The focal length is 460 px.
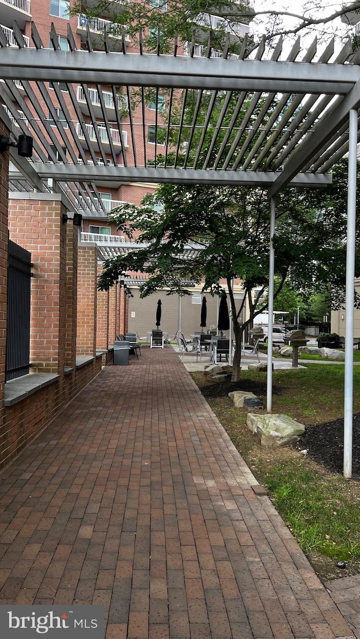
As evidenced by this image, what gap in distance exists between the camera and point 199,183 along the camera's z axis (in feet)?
23.4

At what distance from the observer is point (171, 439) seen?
5.88 m

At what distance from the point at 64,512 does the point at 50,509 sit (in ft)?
0.43

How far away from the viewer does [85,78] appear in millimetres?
4355

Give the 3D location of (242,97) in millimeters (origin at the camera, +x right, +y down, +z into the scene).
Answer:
(671, -2373, 4945)

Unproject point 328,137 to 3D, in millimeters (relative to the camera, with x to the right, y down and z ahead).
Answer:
(1674, -2054, 5203)

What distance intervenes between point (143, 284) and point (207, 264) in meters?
3.53

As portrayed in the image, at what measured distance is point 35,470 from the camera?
14.8ft

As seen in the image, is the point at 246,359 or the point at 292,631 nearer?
the point at 292,631

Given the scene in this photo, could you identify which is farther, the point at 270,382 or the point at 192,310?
the point at 192,310

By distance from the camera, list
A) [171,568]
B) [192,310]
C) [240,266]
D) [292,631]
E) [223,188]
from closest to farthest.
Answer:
[292,631]
[171,568]
[240,266]
[223,188]
[192,310]

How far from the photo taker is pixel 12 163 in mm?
5910

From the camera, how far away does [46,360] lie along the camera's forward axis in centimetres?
677

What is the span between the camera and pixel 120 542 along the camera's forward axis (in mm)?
3098

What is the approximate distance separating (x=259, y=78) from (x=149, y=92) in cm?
431

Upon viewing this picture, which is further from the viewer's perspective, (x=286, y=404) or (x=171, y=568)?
(x=286, y=404)

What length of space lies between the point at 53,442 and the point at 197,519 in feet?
8.68

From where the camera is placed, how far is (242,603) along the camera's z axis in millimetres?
2459

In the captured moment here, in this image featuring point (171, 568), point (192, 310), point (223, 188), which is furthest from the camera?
point (192, 310)

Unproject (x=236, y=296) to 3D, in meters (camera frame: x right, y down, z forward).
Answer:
(3.91, -1.61, 31.95)

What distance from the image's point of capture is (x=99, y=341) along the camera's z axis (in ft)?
47.1

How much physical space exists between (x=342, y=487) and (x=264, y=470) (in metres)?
0.82

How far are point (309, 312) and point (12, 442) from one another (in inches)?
2075
